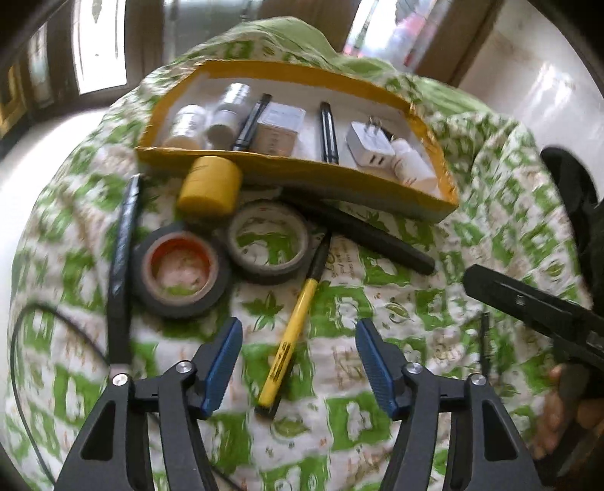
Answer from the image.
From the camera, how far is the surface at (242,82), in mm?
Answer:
229 mm
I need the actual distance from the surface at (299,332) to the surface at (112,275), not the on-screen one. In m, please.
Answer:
0.12 m
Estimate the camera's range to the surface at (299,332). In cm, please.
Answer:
14 cm
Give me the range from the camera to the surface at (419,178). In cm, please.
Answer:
19 cm
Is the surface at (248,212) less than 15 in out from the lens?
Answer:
yes
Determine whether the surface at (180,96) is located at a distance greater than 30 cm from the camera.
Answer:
no
